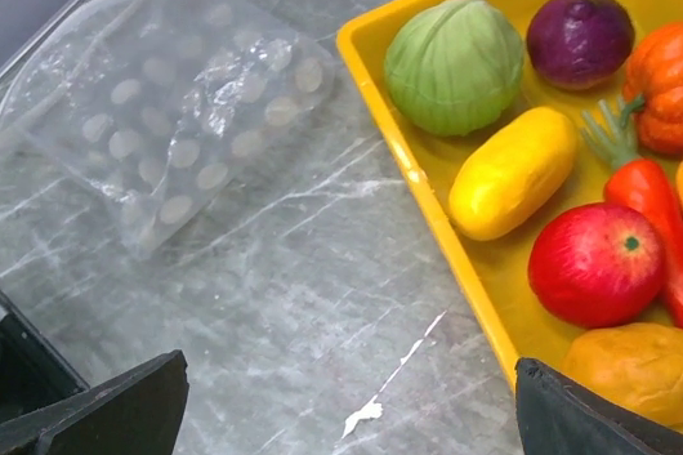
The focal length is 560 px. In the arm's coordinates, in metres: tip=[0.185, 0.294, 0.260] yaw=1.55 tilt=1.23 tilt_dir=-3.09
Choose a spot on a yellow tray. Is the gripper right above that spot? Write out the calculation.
Yellow tray: at (527, 333)
Going straight down, the gripper lands at: (435, 451)
Offset right in the picture ≈ 0.067 m
Offset up in the picture ≈ 0.077 m
Picture right, in the arm's axes = (cos(yaw), sin(yaw)) = (cos(1.55), sin(1.55)) = (0.021, 1.000)
Picture up, in the arm's axes = (-sin(yaw), cos(yaw)) = (-1.000, 0.021)
Move = offset right × picture right + offset up × picture up = 0.067 × (0.021, 1.000) + 0.077 × (-1.000, 0.021) = (-0.076, 0.069) m
Goal = tip + move = (0.185, 0.294) + (-0.076, 0.069) = (0.109, 0.363) m
Length of the move = √((-0.076)² + 0.069²) = 0.103 m
Lined up (within 0.02 m)? 0.103 ≥ 0.02, so no
